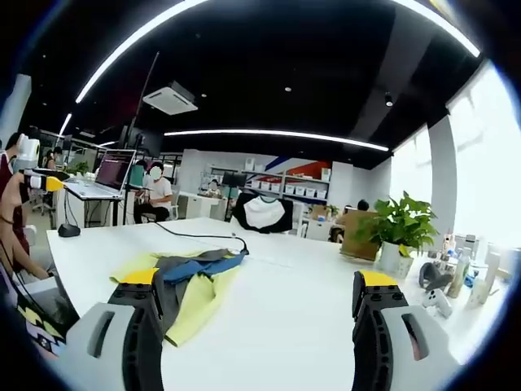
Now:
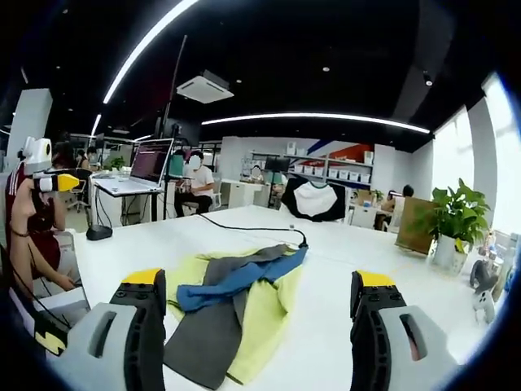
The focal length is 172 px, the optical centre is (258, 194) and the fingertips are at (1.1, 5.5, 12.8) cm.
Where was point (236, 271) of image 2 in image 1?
[180, 266]
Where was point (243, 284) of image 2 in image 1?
[185, 275]
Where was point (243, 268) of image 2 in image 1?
[186, 264]
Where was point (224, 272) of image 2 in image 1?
[170, 266]
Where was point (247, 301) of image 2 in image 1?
[187, 288]
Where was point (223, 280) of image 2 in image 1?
[168, 272]
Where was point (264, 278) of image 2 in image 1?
[202, 272]
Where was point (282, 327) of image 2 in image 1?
[213, 309]
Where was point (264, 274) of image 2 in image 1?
[203, 270]
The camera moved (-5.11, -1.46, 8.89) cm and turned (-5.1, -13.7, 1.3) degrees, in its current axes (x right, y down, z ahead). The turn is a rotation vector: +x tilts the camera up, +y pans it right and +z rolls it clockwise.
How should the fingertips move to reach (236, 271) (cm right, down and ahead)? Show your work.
In image 1: (180, 266)
Lens distortion: too large to triangulate
Depth ≈ 34.0 cm
Right of the camera ≈ -4.8 cm
Down from the camera ≈ 16.5 cm
From the fingertips = (right, down, depth) − fingertips = (-4.8, 16.5, 34.0) − (1.1, 5.5, 12.8) = (-5.9, 11.0, 21.2) cm
Would closing now pinch that exact spot? no
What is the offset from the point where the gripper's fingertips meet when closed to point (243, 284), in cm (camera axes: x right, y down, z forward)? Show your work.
In image 1: (185, 275)
Lens distortion: too large to triangulate
Depth ≈ 30.0 cm
Right of the camera ≈ -2.9 cm
Down from the camera ≈ 17.5 cm
From the fingertips = (right, down, depth) − fingertips = (-2.9, 17.5, 30.0) − (1.1, 5.5, 12.8) = (-4.0, 12.0, 17.2) cm
Would closing now pinch that exact spot? no
